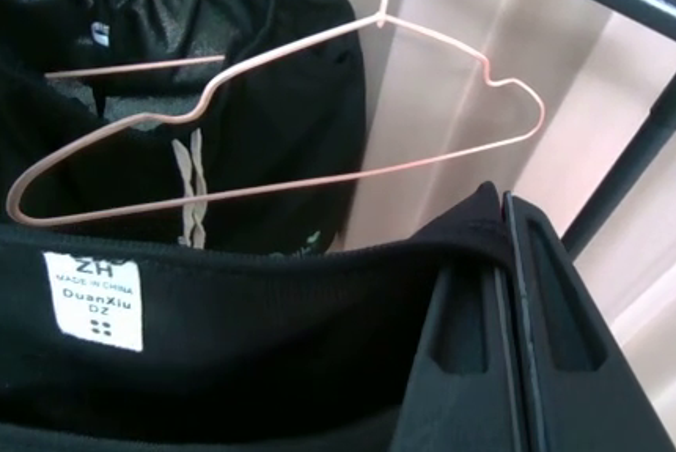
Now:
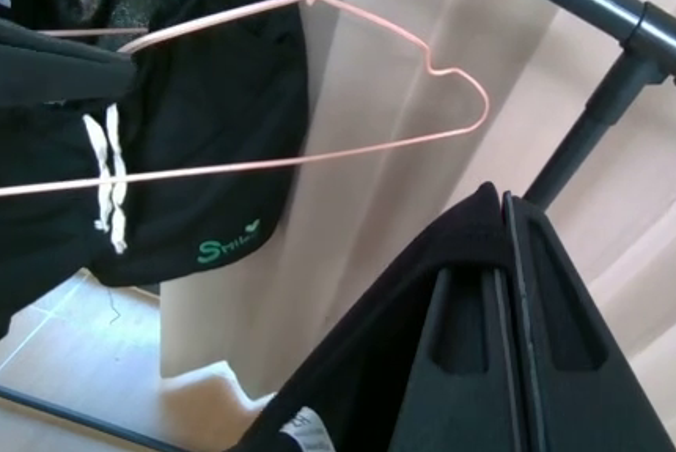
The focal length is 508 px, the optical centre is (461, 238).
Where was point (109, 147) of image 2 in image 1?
[193, 169]
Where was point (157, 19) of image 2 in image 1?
[233, 48]
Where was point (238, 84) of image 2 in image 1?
[303, 103]
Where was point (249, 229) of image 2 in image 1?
[310, 240]
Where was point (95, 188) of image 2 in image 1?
[180, 207]
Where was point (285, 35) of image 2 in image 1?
[345, 54]
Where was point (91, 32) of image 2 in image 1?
[174, 63]
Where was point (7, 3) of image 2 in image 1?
[105, 42]
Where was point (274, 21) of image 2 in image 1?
[335, 42]
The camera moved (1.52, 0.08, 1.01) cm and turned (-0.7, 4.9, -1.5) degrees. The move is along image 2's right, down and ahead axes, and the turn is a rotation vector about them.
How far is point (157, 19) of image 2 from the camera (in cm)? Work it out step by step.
Match in image 1: (233, 48)
Lens distortion: small
With the camera's turn undone = (233, 48) rotated by (0.7, -4.9, 1.5) degrees = (183, 26)
Parallax in x = 183 − 157 = 26 px
Pixels from centre = 183 − 461 = -278 px
Depth = (focal length × move right − pixels from centre × move ahead) / parallax = (508 × 1.52 − (-278) × 1.01) / 26 = (772.16 − (-280.78)) / 26 = 1052.94 / 26 = 40.5 cm
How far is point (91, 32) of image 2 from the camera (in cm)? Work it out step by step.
Match in image 1: (174, 63)
Lens distortion: too large to triangulate
Depth by eye ≈ 38.3 cm
